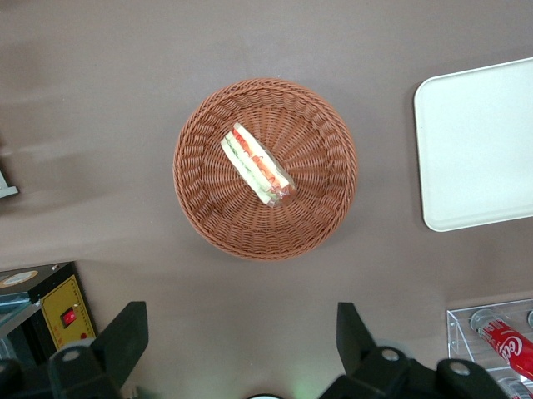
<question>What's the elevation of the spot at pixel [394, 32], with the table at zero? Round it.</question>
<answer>about 0 centimeters</answer>
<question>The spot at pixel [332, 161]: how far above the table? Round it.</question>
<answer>about 2 centimeters</answer>
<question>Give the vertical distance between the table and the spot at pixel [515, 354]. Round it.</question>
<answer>about 11 centimeters</answer>
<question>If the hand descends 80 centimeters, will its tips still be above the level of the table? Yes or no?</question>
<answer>no</answer>
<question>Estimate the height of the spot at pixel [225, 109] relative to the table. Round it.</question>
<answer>about 3 centimeters</answer>
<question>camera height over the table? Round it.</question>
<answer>about 56 centimeters</answer>
